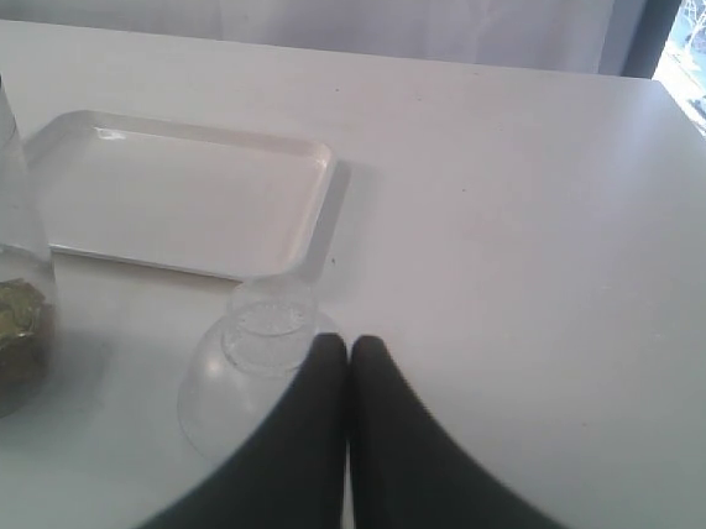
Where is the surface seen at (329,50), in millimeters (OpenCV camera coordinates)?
(-29, -269, 754)

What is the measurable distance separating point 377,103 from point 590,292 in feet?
0.99

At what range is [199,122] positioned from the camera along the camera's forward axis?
0.55 m

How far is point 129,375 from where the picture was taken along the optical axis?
1.071 feet

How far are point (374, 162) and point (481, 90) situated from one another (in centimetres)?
20.4

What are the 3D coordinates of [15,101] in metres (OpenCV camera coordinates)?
(-0.315, -0.152, 0.562)

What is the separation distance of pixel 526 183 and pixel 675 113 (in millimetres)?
240

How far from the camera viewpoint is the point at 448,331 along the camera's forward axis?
365 mm

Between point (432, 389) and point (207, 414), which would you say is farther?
point (432, 389)

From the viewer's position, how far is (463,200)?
0.48 meters

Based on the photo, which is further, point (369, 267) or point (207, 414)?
point (369, 267)

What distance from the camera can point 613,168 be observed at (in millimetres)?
530

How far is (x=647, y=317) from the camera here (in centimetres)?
38.6

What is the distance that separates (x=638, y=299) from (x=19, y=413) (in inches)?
14.31

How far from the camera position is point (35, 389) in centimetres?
31.0

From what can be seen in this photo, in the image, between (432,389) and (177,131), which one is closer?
(432,389)

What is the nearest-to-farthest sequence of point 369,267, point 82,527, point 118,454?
point 82,527
point 118,454
point 369,267

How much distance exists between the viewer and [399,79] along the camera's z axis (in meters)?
0.66

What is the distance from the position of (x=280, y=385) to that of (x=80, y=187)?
11.03 inches

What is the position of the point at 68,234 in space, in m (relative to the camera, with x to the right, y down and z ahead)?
(-0.193, -0.021, 0.412)

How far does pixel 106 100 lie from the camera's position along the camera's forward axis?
575 millimetres

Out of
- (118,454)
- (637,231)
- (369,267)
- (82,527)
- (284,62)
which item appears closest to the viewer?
(82,527)

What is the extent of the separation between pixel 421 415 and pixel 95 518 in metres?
0.23
